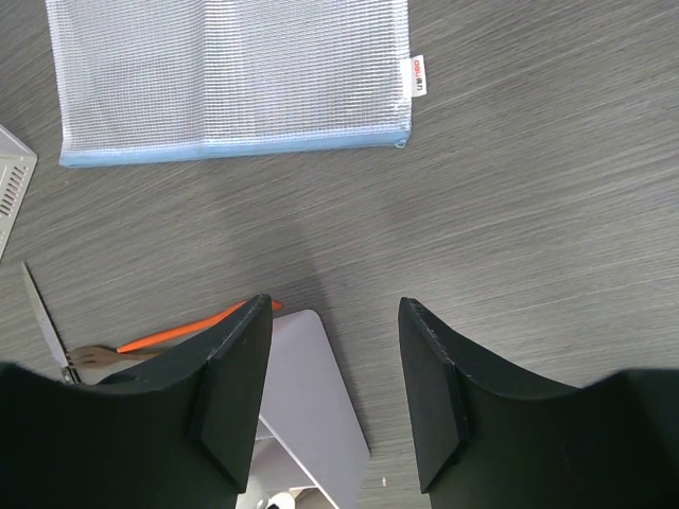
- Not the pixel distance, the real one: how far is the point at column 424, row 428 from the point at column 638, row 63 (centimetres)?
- 26.7 centimeters
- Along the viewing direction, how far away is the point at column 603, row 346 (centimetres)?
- 28.2 centimeters
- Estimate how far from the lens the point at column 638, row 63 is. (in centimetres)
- 24.8 centimeters
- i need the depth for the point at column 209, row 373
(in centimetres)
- 8.0 centimeters
